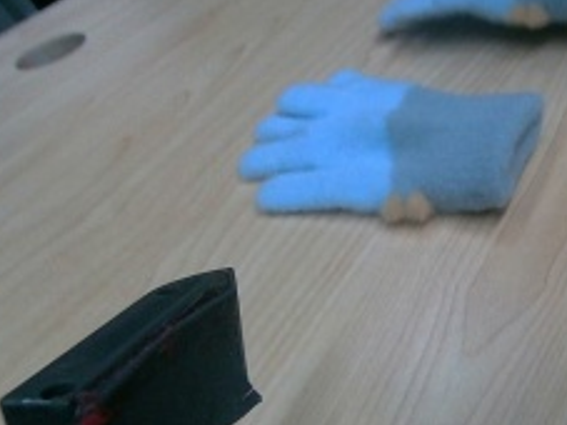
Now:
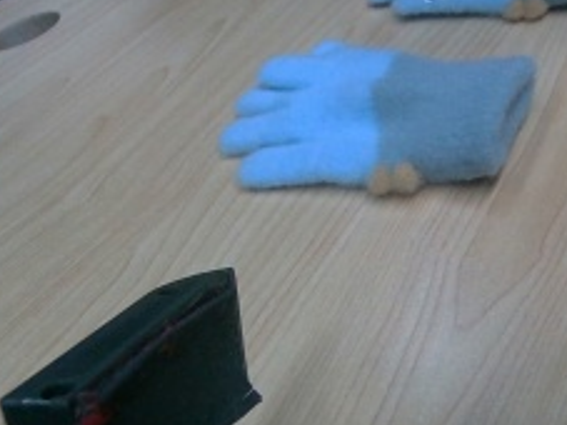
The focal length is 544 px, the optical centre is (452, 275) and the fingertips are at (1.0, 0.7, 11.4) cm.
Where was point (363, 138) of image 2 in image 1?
[377, 167]
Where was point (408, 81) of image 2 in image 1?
[421, 113]
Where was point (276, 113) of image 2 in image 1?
[294, 140]
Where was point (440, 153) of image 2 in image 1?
[451, 184]
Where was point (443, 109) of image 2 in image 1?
[455, 142]
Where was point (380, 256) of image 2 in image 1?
[392, 282]
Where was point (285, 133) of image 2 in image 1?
[303, 160]
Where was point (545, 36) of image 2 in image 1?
[553, 71]
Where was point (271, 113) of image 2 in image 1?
[289, 140]
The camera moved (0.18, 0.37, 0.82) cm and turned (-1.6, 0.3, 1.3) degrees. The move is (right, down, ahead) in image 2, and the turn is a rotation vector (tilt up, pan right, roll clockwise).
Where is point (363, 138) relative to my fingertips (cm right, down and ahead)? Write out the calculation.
Same point in image 1: (377, 167)
Lens distortion: small
Corrected for the turn = (377, 167) rotated by (1.6, -0.3, -1.3) degrees = (371, 153)
Parallax in y = 153 - 138 = 15 px
Pixels from centre = 153 - 275 = -122 px
Depth = (focal length * move down - pixels from centre * move ahead) / parallax = (544 * 0.37 - (-122) * 0.82) / 15 = (201.28 - (-100.04)) / 15 = 301.32 / 15 = 20.1 cm
Right of the camera = (x - centre x) * depth / focal length = (363 - 452) * 20.1 / 544 = -3.3 cm
Down from the camera = (y - centre y) * depth / focal length = (138 - 275) * 20.1 / 544 = -5.1 cm
Offset = (right, down, depth) - fingertips = (-3.3, -5.1, 20.1) - (1.0, 0.7, 11.4) = (-4.3, -5.8, 8.7) cm
If I closed now, would that point be between the fingertips? no
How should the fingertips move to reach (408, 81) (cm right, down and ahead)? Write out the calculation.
Same point in image 1: (421, 113)
Lens distortion: small
Corrected for the turn = (421, 113) rotated by (1.6, -0.3, -1.3) degrees = (414, 97)
Parallax in y = 97 - 81 = 16 px
Pixels from centre = 97 - 275 = -178 px
Depth = (focal length * move down - pixels from centre * move ahead) / parallax = (544 * 0.37 - (-178) * 0.82) / 16 = (201.28 - (-145.96)) / 16 = 347.24 / 16 = 21.7 cm
Right of the camera = (x - centre x) * depth / focal length = (408 - 452) * 21.7 / 544 = -1.8 cm
Down from the camera = (y - centre y) * depth / focal length = (81 - 275) * 21.7 / 544 = -7.7 cm
Offset = (right, down, depth) - fingertips = (-1.8, -7.7, 21.7) - (1.0, 0.7, 11.4) = (-2.8, -8.4, 10.3) cm
If I closed now, would that point be between the fingertips? no
